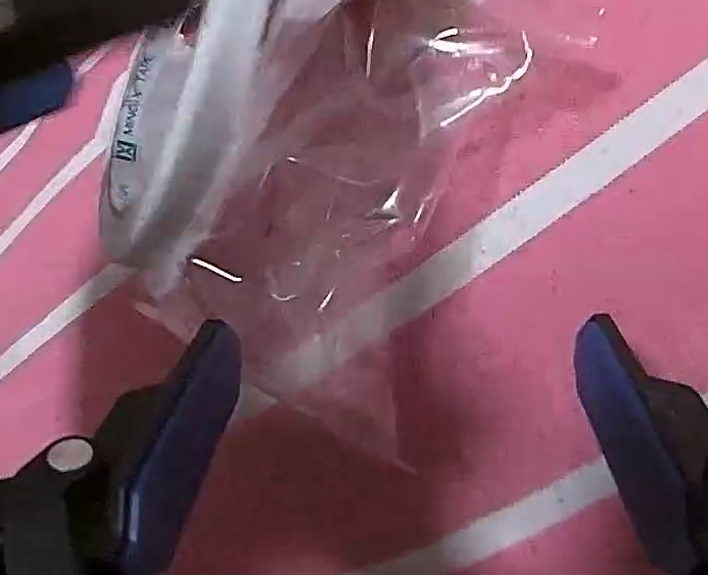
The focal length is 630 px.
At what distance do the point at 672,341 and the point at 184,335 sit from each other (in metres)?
0.146

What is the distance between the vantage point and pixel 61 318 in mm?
245

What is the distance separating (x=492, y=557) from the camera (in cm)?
14.5

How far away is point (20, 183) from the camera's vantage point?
30.2cm

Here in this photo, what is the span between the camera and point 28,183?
0.967 feet

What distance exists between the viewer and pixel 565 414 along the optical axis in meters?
0.142

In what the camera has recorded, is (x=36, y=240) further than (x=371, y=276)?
Yes

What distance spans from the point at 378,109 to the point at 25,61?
119 millimetres

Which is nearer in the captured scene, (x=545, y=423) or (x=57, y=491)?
(x=57, y=491)

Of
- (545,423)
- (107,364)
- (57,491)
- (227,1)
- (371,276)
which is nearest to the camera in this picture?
(57,491)

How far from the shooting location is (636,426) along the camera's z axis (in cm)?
9.1

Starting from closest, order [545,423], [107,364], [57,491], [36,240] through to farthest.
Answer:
[57,491]
[545,423]
[107,364]
[36,240]

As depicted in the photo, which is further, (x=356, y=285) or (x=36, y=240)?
(x=36, y=240)

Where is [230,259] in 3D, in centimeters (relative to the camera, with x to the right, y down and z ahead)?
(-3.8, -0.8, 19.3)

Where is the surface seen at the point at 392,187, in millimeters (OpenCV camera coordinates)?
(11, -27, 170)

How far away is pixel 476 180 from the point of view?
0.158m

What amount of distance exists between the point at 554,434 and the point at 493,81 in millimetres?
93

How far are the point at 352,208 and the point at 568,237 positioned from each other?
0.061 metres

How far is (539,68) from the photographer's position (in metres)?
0.152

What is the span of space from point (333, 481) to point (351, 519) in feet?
0.040

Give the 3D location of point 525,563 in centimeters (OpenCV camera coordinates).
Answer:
(4.0, 6.9, 14.0)

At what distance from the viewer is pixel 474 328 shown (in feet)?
0.509

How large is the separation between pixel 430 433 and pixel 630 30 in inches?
4.58
